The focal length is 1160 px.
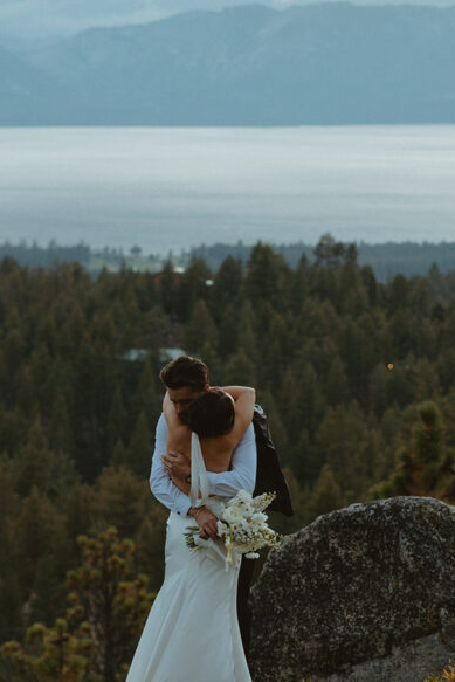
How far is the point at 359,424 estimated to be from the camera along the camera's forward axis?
222 feet

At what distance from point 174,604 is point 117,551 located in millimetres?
12273

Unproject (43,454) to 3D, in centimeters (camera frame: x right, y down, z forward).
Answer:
(-1071, 662, 6772)

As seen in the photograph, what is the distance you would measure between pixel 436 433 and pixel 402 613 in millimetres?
5370

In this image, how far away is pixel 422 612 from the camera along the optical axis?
8.23m

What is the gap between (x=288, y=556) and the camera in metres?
8.62

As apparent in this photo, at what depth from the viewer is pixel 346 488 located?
195 feet

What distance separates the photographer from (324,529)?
27.9ft

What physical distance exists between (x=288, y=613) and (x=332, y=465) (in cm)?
5658

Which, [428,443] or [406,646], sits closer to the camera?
[406,646]

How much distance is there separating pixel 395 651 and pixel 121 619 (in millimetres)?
10908

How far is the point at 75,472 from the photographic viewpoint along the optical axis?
77.1 metres

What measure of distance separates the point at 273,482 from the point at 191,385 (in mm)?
921

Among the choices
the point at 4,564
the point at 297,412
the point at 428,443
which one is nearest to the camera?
the point at 428,443

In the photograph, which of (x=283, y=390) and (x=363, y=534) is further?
(x=283, y=390)

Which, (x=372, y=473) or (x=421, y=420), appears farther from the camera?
(x=372, y=473)

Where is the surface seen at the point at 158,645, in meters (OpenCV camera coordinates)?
(-0.38, 1.66, 6.42)

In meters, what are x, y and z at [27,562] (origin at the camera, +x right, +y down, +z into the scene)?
(-9.64, 10.65, 56.17)

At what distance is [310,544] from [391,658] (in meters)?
0.95

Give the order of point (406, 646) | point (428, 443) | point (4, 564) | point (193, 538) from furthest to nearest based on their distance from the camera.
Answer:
point (4, 564), point (428, 443), point (406, 646), point (193, 538)

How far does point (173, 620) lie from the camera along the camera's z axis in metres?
6.45

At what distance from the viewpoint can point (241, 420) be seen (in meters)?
6.57

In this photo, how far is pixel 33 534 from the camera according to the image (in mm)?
56612
